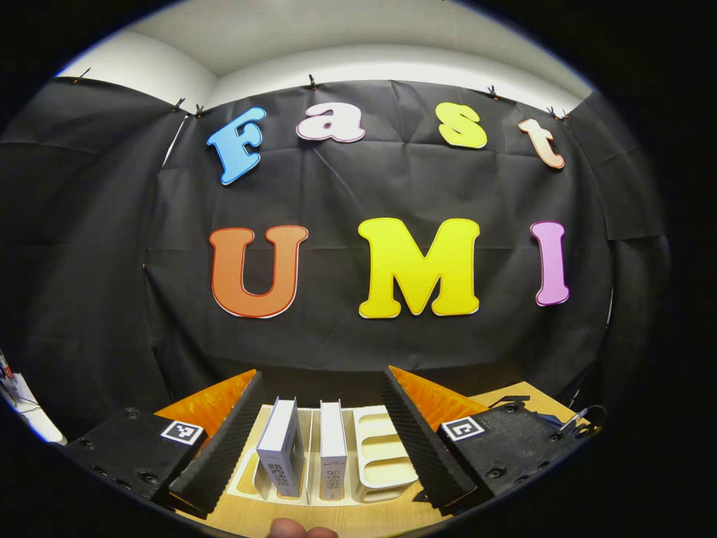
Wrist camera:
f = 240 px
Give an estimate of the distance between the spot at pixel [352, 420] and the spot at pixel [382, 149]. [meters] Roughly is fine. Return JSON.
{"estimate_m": 0.71}
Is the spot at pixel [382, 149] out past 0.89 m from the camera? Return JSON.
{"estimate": false}
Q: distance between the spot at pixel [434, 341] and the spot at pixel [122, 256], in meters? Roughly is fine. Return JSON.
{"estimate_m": 0.89}
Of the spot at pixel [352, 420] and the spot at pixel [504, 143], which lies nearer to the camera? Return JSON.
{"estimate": "spot at pixel [352, 420]"}
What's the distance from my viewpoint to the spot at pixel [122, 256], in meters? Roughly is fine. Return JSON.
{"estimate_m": 0.40}
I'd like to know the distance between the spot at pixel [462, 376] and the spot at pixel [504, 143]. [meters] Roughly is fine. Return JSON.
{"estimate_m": 0.86}
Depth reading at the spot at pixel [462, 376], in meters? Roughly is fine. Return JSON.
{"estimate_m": 0.56}
